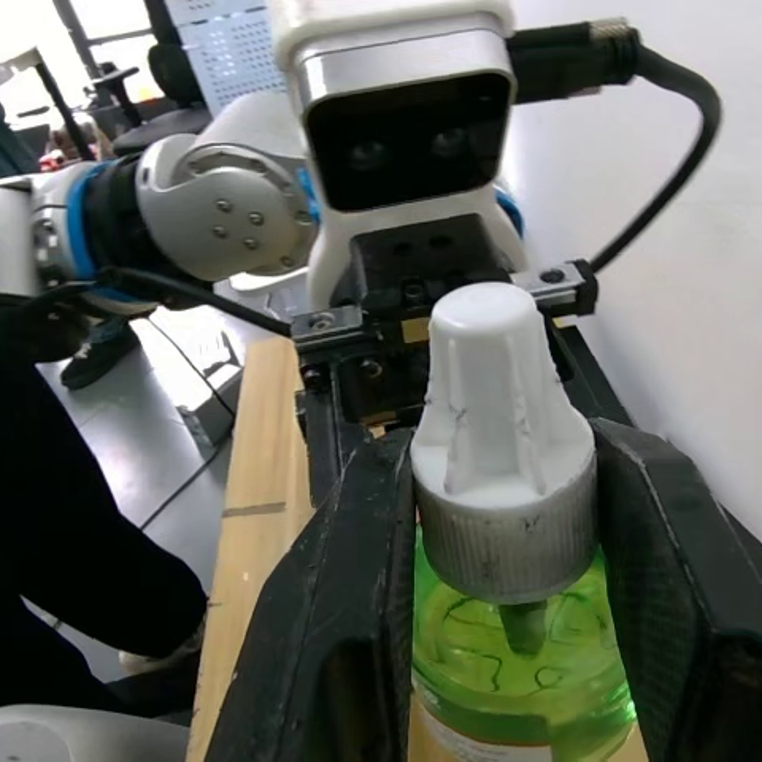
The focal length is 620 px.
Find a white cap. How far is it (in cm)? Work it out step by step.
Position in the image: (502, 427)
Edges: (481, 283), (522, 606)
Apparent size = √((522 - 481)² + (606 - 283)²) = 326 px
Real size ≈ 4.6 cm
Distance = focal length · real size / apparent size = 620 · 4.6 / 326 = 8.7 cm
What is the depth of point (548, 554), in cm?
8.5
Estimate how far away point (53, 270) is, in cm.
25.3
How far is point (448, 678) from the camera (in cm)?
10.1
